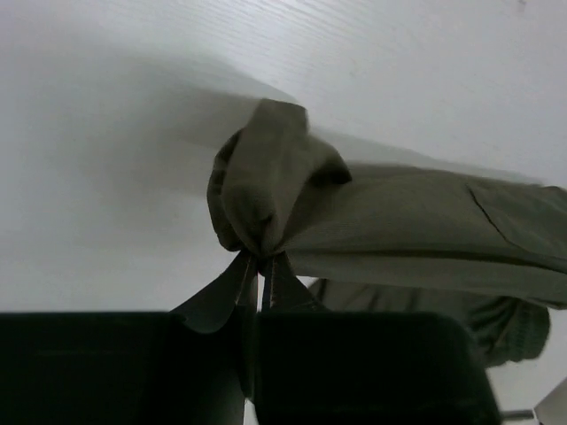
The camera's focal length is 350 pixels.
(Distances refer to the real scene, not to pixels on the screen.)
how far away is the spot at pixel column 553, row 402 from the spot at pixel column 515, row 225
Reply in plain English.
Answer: That's roughly 0.657 metres.
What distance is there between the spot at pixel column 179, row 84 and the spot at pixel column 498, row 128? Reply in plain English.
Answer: Looks like 0.279 metres.
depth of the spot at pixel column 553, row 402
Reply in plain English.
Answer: The spot at pixel column 553, row 402 sits about 0.727 metres away.
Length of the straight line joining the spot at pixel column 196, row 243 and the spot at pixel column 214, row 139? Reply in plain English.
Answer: I get 0.091 metres.
